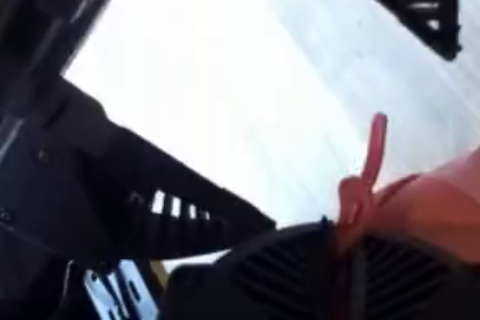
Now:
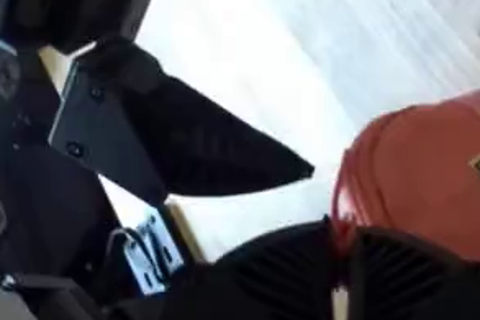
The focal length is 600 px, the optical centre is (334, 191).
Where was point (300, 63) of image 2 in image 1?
[293, 60]
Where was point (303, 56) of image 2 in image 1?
[297, 51]
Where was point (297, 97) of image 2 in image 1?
[290, 104]
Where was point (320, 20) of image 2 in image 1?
[318, 4]
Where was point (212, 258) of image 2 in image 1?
hidden
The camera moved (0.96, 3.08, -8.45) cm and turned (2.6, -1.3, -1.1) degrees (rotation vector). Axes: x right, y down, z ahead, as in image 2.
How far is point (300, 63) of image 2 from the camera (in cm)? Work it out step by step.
Same point in image 1: (293, 60)
Lens distortion: small
With the camera's turn undone = (293, 60) rotated by (-2.6, 1.3, 1.1) degrees = (309, 88)
Disparity in y = 88 - 63 = 25 px
Pixels from centre = 88 - 191 = -103 px
Depth = (focal length * move down - pixels from centre * move ahead) / disparity = (600 * 3.08 - (-103) * (-8.45)) / 25 = (1848 - 870.35) / 25 = 977.65 / 25 = 39.1 cm
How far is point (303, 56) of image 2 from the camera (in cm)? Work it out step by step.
Same point in image 1: (297, 51)
Lens distortion: small
With the camera's turn undone = (297, 51) rotated by (-2.6, 1.3, 1.1) degrees = (313, 79)
Disparity in y = 79 - 56 = 23 px
Pixels from centre = 79 - 191 = -112 px
Depth = (focal length * move down - pixels from centre * move ahead) / disparity = (600 * 3.08 - (-112) * (-8.45)) / 23 = (1848 - 946.4) / 23 = 901.6 / 23 = 39.2 cm
